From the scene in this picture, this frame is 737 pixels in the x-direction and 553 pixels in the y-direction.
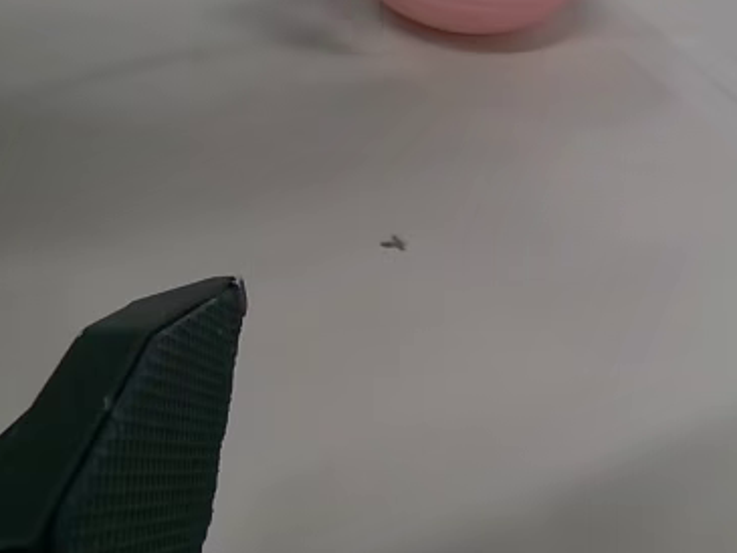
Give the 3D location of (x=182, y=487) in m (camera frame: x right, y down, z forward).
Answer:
(-0.018, 0.021, 0.083)

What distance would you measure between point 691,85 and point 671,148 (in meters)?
0.060

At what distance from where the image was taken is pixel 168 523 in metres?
0.078

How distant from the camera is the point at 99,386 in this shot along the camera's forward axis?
72 millimetres

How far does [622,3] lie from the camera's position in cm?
42.3

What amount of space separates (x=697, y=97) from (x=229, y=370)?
0.339 meters

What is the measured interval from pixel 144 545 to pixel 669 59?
1.273ft

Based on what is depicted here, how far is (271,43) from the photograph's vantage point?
1.122ft

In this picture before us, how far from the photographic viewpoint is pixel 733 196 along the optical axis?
32.4 cm

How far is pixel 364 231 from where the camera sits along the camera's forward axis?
10.92 inches

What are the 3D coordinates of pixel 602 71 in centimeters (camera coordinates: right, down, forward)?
(11.3, -9.9, 37.2)

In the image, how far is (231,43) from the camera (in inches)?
13.28

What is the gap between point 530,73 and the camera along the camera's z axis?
0.359 metres

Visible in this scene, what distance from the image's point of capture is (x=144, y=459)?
7.3cm

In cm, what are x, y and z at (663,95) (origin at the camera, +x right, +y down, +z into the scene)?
(14.2, -8.7, 36.8)
